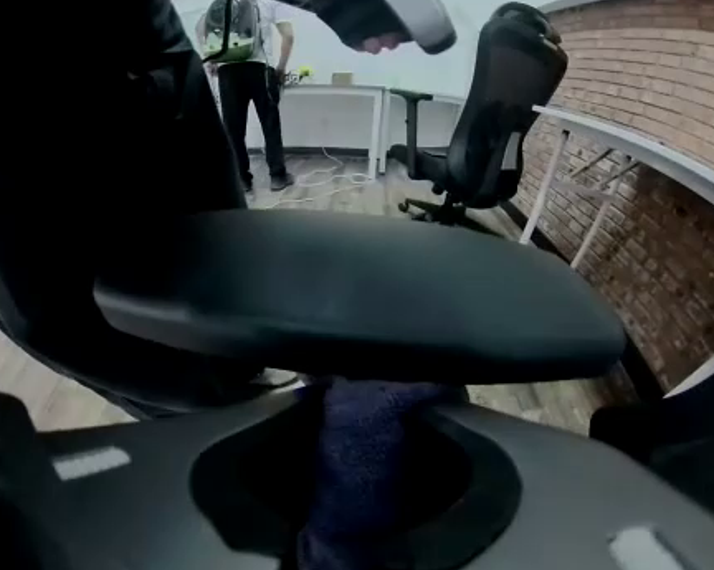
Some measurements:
I need to know which of the surface at (x=319, y=129) and the surface at (x=314, y=73) is farther from the camera. surface at (x=319, y=129)
Give the depth of the surface at (x=311, y=76) relative to the camera. (in m) Number only. 1.92
Which is at a greater distance from the camera, the surface at (x=414, y=53) or the surface at (x=564, y=420)? surface at (x=414, y=53)
distance from camera to the surface at (x=516, y=413), in m? Number only. 0.63
What's the distance from my viewpoint to the surface at (x=255, y=182), in m? Number only. 1.88
Determine the distance from the surface at (x=319, y=129) to the surface at (x=311, y=76). (in m) Number only. 0.55
